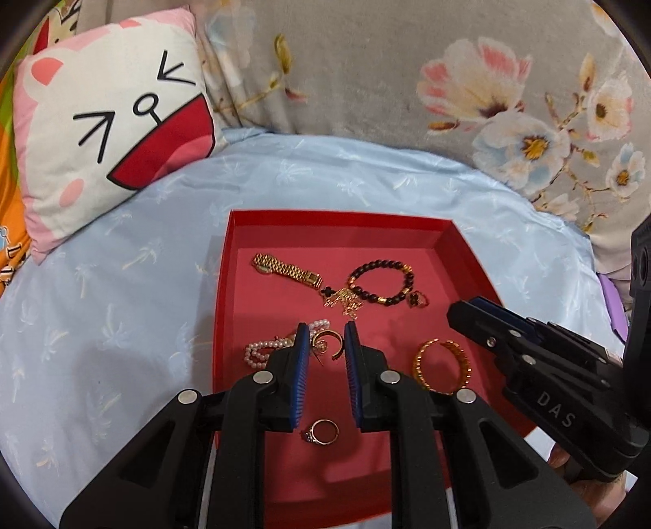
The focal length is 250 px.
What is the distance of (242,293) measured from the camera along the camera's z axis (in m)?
0.212

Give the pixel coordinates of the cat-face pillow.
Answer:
(110, 122)

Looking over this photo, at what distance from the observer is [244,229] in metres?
0.227

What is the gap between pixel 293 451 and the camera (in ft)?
0.446

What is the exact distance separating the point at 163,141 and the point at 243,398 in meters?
0.343

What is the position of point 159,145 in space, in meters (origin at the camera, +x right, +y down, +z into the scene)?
(-0.223, -0.160, 0.255)

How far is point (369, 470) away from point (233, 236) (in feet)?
0.736

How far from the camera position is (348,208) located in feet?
1.040

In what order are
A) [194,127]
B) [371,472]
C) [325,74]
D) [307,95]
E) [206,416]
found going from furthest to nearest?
1. [307,95]
2. [325,74]
3. [194,127]
4. [371,472]
5. [206,416]

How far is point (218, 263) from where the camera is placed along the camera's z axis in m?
0.229

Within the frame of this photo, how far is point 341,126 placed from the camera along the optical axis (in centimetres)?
39.5

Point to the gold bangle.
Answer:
(442, 366)

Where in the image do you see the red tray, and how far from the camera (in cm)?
[338,216], 23.7 cm

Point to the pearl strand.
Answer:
(265, 352)

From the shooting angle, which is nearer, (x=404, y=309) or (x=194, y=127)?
(x=404, y=309)

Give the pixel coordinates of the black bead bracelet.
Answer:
(383, 281)

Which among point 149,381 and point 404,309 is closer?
point 149,381

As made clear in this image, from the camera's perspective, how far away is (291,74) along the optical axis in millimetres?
319

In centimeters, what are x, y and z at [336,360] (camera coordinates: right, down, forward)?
(0.8, 7.6, 18.8)

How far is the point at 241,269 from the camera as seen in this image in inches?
8.99

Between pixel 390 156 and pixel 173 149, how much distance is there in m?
0.336

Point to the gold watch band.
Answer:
[287, 271]

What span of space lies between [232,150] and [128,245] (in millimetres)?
210
